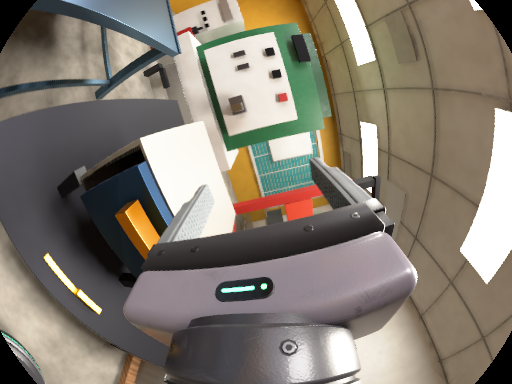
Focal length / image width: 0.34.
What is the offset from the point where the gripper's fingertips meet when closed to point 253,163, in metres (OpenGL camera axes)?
(-0.073, 0.774, -4.608)

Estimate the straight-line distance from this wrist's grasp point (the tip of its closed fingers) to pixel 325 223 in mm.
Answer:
124

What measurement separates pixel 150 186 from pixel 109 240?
6.69 inches

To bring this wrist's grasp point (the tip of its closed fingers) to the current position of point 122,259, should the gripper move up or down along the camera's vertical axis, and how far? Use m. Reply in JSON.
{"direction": "down", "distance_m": 0.142}

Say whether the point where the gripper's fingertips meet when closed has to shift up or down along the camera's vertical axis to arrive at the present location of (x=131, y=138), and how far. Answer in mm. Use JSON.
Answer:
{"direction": "up", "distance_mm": 179}

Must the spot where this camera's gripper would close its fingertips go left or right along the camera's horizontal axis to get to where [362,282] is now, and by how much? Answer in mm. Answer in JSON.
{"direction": "right", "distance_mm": 26}

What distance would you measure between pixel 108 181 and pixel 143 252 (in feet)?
0.36

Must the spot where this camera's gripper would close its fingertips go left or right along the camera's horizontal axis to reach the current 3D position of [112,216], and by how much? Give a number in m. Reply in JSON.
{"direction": "left", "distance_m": 0.227}

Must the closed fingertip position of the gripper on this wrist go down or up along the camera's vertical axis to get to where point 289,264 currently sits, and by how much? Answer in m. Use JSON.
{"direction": "down", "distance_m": 0.035}

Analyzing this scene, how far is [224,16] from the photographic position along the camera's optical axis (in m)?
1.58

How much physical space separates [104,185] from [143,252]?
111 millimetres

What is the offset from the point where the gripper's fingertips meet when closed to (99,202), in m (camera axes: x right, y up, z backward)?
(-0.248, -0.028, -0.011)

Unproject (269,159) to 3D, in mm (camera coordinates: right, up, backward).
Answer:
(374, 899, -4792)

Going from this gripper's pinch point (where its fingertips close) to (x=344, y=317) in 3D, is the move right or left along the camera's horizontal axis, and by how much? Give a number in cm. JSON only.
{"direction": "right", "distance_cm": 1.9}

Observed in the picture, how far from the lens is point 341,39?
2.29 metres

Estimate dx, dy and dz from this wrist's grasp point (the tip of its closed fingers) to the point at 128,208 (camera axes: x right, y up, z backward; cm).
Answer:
(-15.7, -3.1, 1.4)

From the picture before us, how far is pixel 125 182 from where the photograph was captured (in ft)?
0.60

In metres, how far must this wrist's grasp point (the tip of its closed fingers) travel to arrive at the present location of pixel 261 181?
4.91

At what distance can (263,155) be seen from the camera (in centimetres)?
474.3

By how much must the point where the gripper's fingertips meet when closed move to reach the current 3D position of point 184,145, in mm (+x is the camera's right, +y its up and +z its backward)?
(-136, 75, -114)
